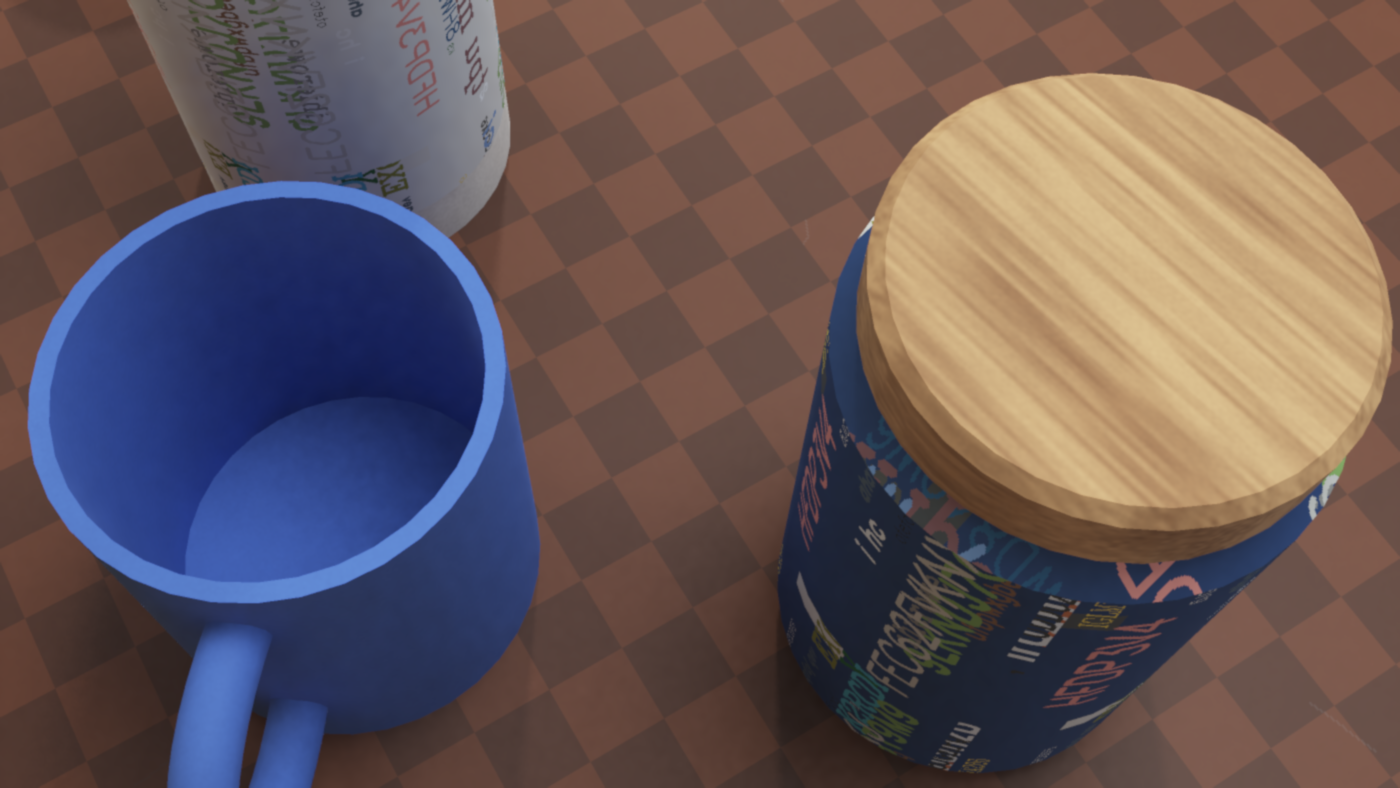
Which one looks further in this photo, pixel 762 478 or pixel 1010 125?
pixel 762 478

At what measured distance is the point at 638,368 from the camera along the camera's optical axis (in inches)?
12.42

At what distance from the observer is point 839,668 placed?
258 mm

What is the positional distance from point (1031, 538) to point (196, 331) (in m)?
0.15

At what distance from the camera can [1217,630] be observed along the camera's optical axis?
29.4cm

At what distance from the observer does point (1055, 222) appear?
18.9cm

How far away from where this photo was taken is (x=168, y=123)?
33.9 cm

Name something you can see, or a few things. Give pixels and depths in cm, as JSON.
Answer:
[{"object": "jar", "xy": [1069, 411], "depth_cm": 17.8}]

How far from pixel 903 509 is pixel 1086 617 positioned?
0.03 meters

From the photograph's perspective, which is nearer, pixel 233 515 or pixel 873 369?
pixel 873 369

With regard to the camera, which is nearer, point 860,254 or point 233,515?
point 860,254

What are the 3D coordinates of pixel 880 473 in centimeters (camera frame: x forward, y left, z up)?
(19.5, -2.3, -1.0)

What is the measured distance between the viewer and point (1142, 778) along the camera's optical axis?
0.28 metres

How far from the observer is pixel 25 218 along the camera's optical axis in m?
0.33

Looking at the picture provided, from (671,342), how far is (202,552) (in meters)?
0.10

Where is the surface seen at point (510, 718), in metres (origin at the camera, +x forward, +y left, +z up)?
(0.283, 0.035, -0.060)

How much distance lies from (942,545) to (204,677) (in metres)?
0.10

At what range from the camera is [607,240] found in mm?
329
